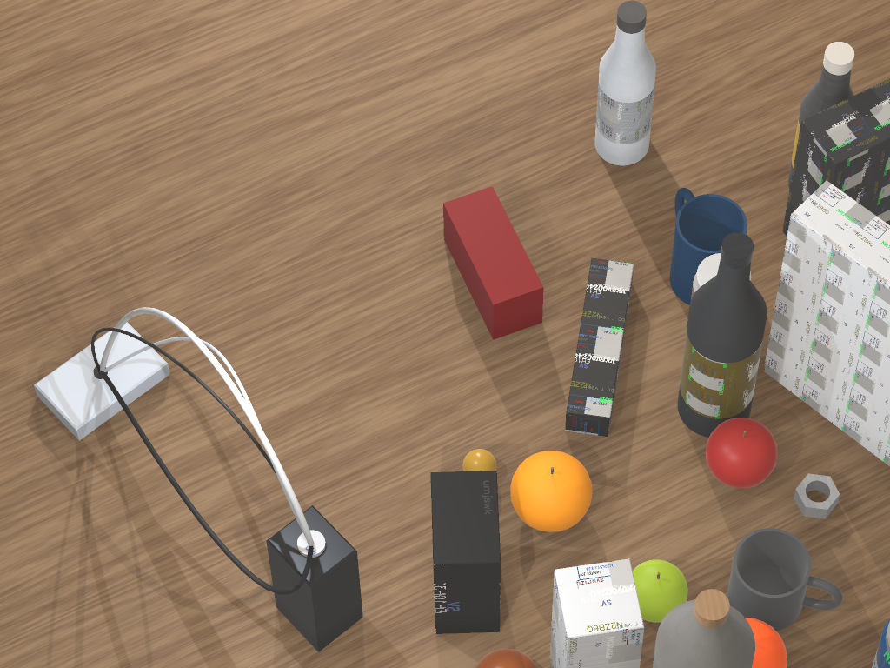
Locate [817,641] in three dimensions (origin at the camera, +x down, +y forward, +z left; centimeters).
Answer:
(30.2, 262.6, -36.6)

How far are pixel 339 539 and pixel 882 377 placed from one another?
1.831 ft

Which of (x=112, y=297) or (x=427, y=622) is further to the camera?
(x=112, y=297)

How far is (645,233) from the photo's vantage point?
113.42 inches

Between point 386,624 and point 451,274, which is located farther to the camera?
point 451,274

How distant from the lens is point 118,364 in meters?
2.75

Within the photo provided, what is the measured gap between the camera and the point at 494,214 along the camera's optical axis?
2.81 m

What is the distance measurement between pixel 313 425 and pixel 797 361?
50.2 centimetres

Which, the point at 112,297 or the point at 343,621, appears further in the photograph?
the point at 112,297

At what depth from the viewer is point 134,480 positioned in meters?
2.73

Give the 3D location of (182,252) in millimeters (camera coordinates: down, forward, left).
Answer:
(-88, 2875, 283)

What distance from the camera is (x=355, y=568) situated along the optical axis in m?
2.55

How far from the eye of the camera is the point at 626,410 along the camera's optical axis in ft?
9.07

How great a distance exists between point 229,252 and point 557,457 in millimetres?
459

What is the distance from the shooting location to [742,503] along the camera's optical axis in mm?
2707

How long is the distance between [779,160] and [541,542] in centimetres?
53.9

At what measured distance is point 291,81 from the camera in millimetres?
2994
